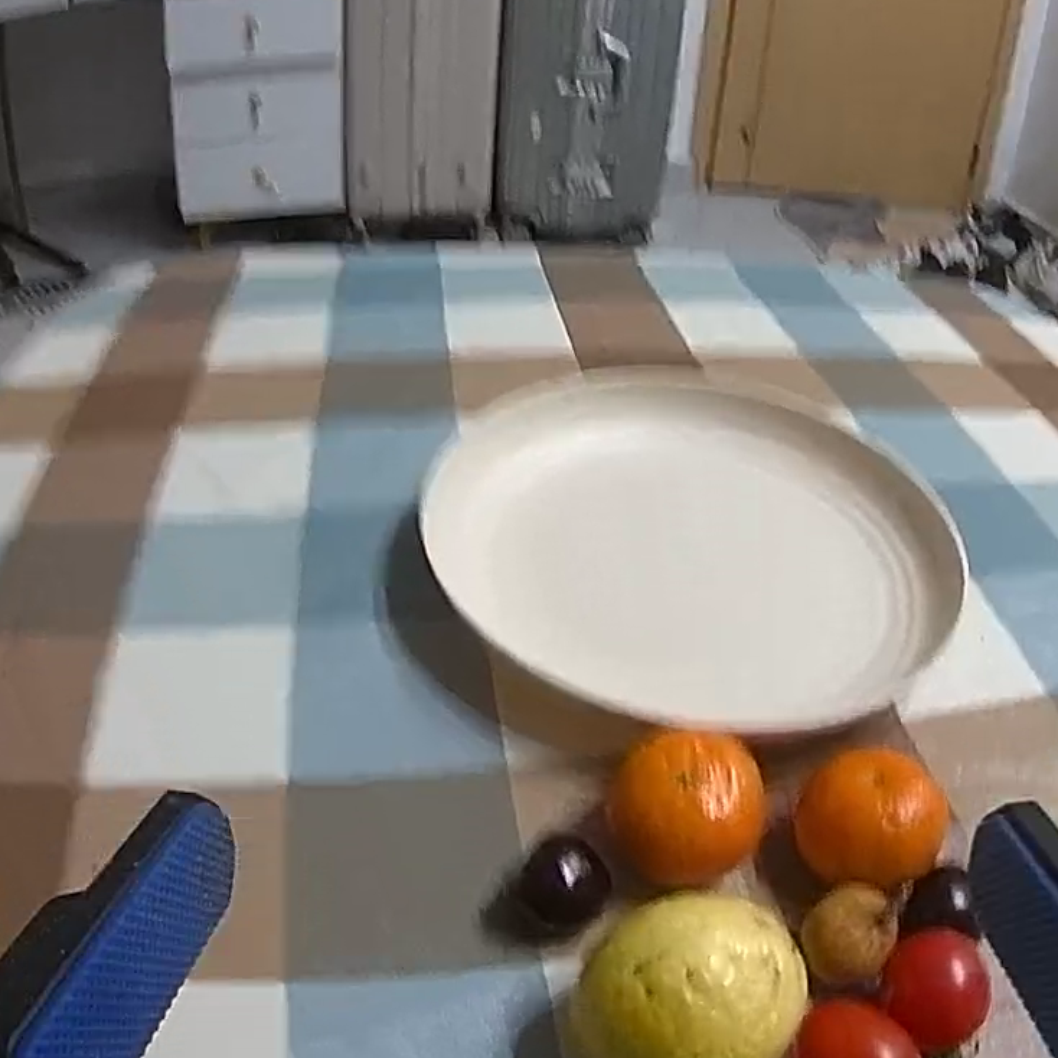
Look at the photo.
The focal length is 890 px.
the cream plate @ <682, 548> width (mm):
198
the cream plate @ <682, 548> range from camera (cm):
34
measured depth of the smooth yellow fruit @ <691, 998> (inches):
6
